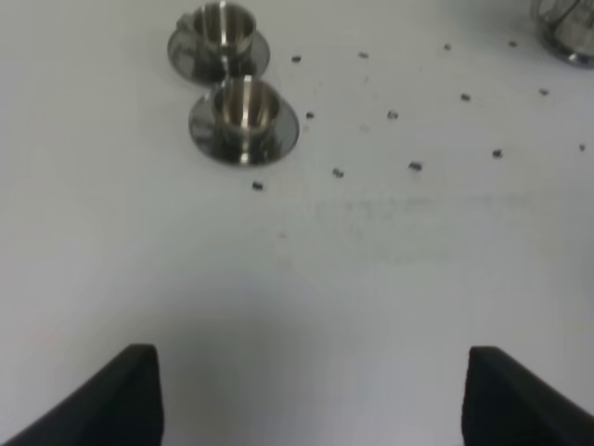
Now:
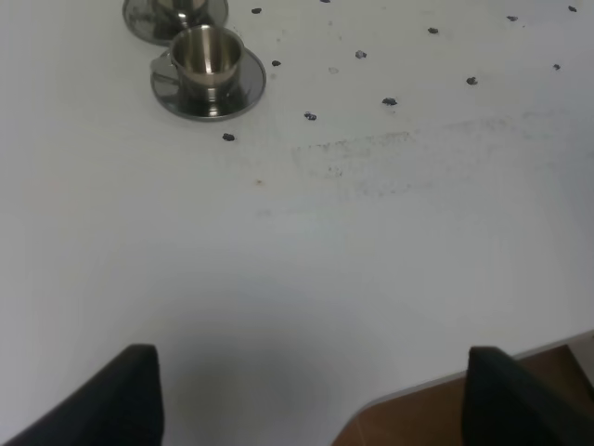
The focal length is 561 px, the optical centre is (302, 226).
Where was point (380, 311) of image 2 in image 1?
[386, 380]
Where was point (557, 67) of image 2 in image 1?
[582, 148]
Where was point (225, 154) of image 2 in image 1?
[253, 203]
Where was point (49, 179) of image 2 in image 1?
[83, 211]
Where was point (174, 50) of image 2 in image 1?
[214, 99]
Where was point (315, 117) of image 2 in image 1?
[342, 174]
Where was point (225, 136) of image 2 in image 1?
[254, 183]
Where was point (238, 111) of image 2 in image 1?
[269, 160]
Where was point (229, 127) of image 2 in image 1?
[259, 176]
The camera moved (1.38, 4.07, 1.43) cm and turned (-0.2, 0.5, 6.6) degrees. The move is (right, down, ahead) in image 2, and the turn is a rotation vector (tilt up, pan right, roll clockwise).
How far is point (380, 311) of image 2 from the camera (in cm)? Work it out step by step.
In image 1: (386, 380)
Lens distortion: small
With the camera's turn undone = (386, 380) rotated by (0.2, -0.5, -6.6) degrees = (398, 367)
Disparity in y = 367 - 311 = 56 px
Pixels from centre = 367 - 226 = 141 px
Depth = (focal length * move down - pixels from centre * move ahead) / disparity = (561 * 4.07 - 141 * 1.43) / 56 = (2283.27 - 201.63) / 56 = 2081.64 / 56 = 37.2 cm
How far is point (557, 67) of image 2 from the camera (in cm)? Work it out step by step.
In image 1: (582, 148)
Lens distortion: small
With the camera's turn undone = (582, 148) rotated by (0.2, -0.5, -6.6) degrees = (565, 115)
Disparity in y = 115 - 67 = 48 px
Pixels from centre = 115 - 226 = -111 px
Depth = (focal length * move down - pixels from centre * move ahead) / disparity = (561 * 4.07 - (-111) * 1.43) / 48 = (2283.27 - (-158.73)) / 48 = 2442 / 48 = 50.9 cm
